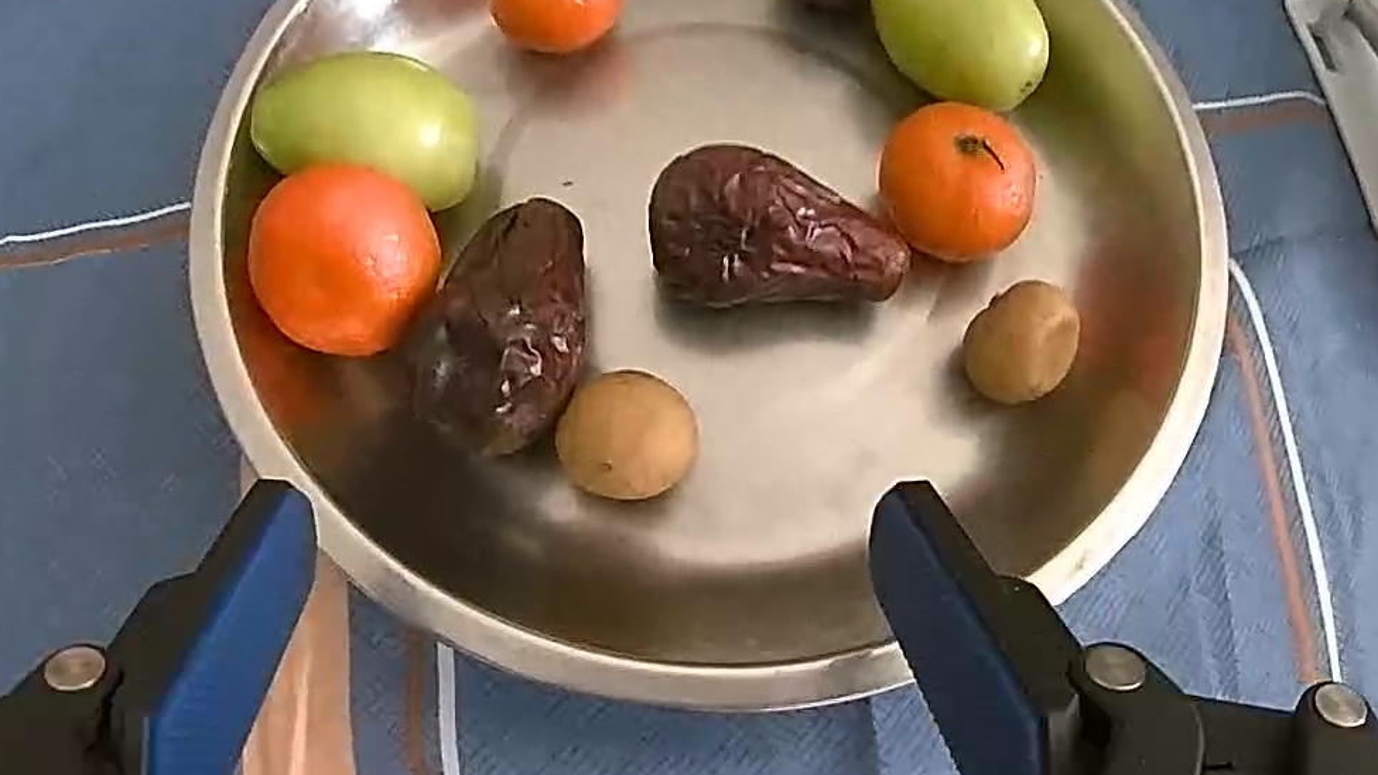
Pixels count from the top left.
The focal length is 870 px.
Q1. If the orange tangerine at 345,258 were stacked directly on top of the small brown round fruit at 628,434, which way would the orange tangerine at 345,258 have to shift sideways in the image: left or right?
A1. right

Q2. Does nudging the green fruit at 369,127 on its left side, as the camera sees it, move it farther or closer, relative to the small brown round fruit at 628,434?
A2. closer

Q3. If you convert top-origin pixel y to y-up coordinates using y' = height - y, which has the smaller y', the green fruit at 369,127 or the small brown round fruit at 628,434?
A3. the small brown round fruit

